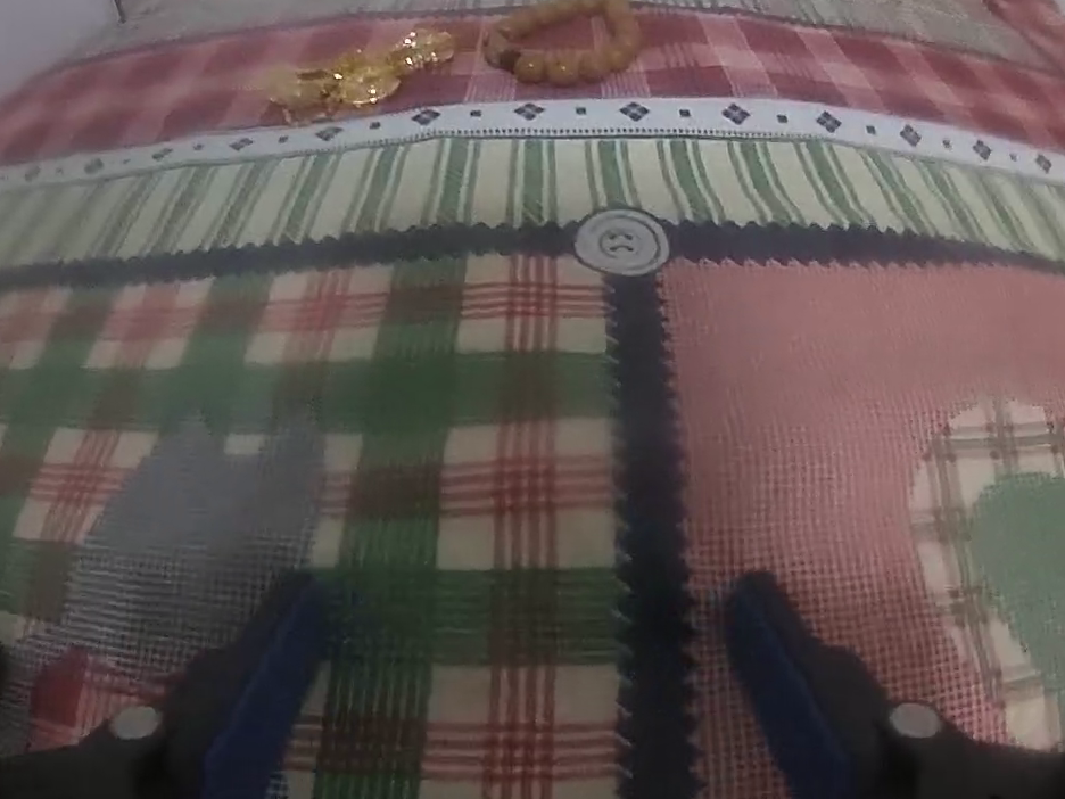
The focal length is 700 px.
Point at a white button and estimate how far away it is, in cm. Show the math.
Position in the image: (626, 244)
Opposite edges: (575, 242), (668, 242)
Apparent size = 668 - 575 = 93 px
Real size: about 2.4 cm
Distance = focal length * real size / apparent size = 700 * 2.4 / 93 = 18.1 cm
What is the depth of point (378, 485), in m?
0.132
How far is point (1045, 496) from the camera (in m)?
0.121
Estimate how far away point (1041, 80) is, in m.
0.256
